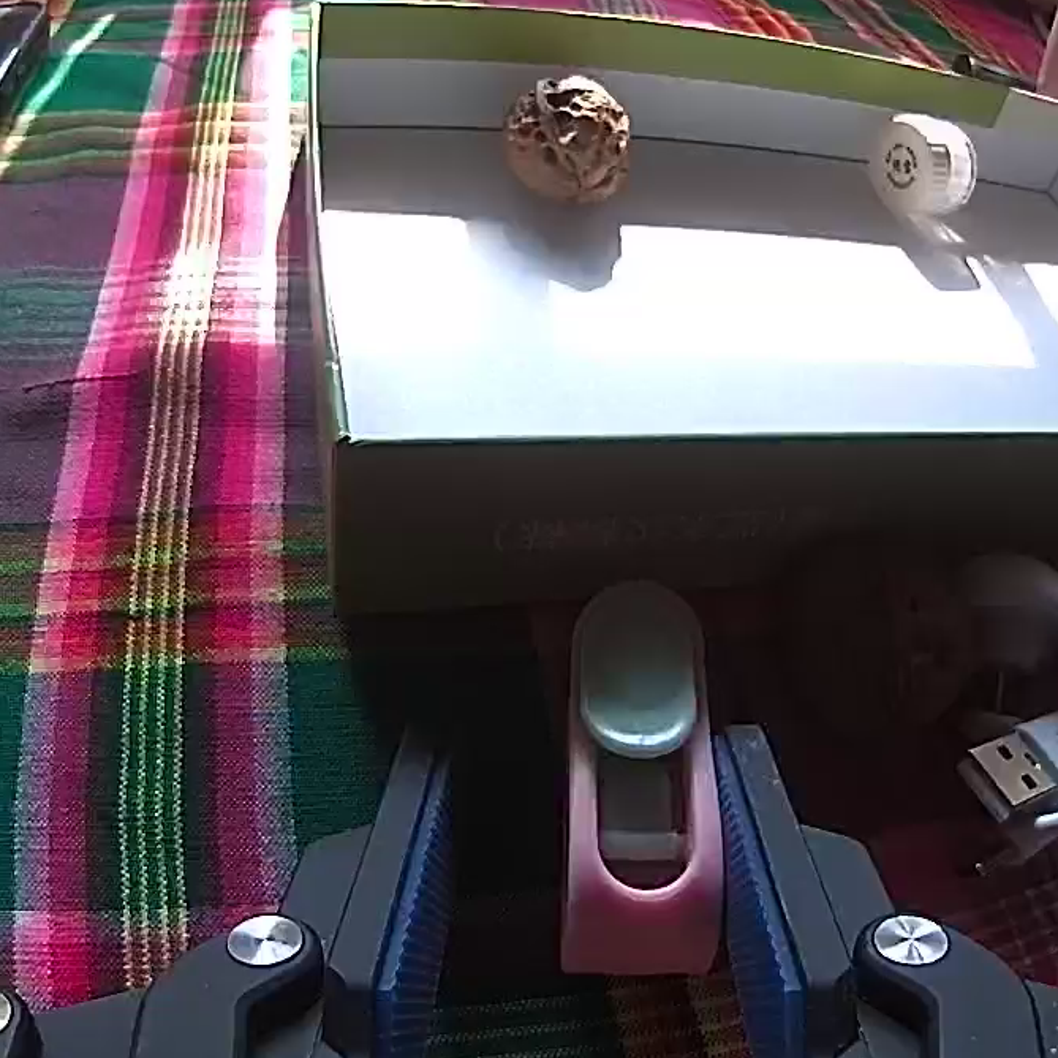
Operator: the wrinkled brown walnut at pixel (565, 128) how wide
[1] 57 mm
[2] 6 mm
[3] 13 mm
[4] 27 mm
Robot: [4]
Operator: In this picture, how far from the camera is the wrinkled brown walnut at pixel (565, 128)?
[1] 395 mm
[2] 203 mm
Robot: [2]
